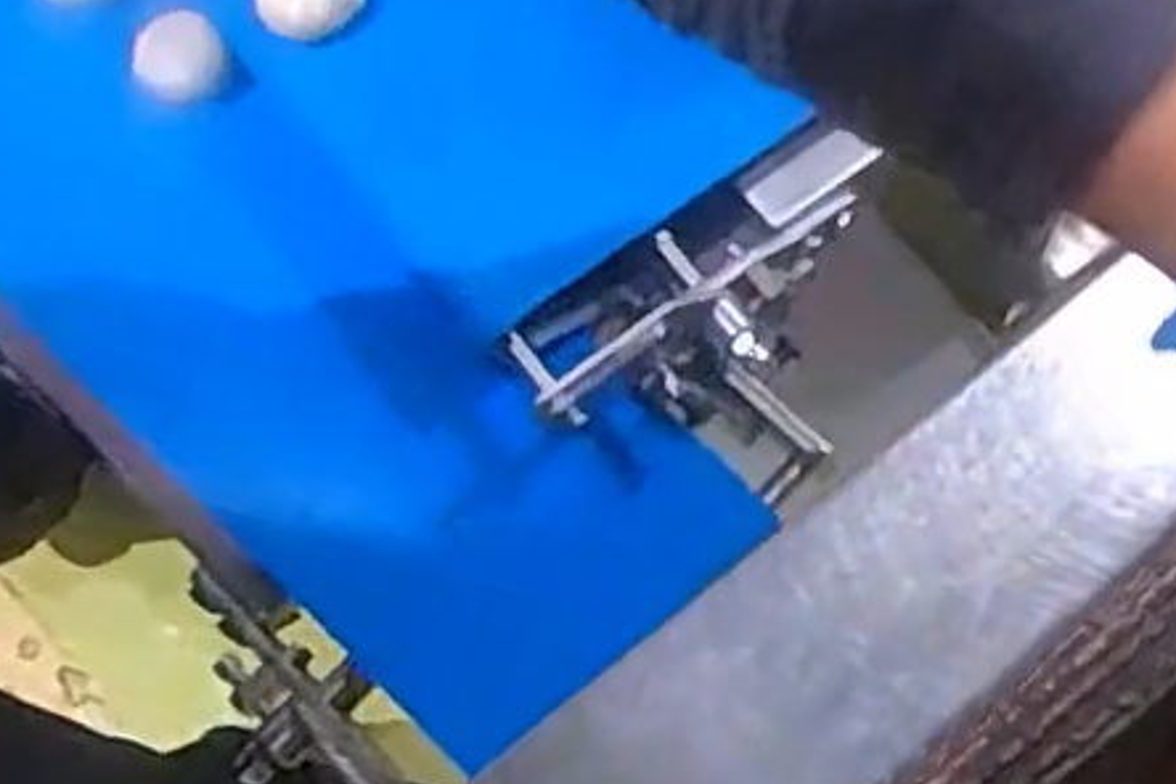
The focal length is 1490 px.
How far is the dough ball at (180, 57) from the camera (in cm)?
83.8
